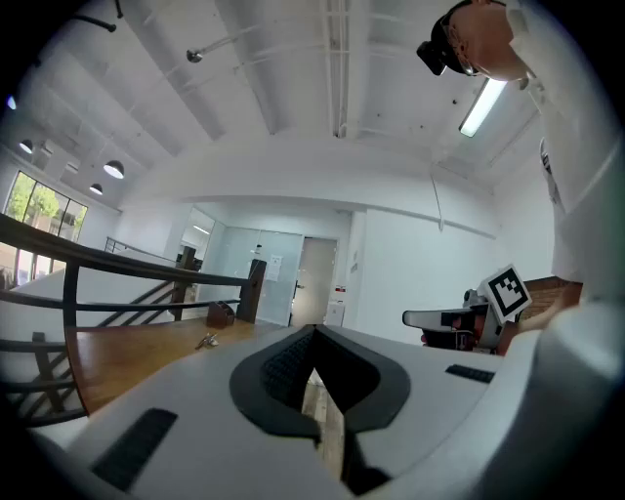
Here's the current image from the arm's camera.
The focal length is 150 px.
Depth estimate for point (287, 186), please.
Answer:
6.3 feet
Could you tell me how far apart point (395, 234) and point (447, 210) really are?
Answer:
3.3 feet
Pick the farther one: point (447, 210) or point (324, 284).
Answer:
point (324, 284)
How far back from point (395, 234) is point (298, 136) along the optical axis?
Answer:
1.6 feet
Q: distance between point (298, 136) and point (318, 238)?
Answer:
8.2 feet
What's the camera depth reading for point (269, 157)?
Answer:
7.0 feet
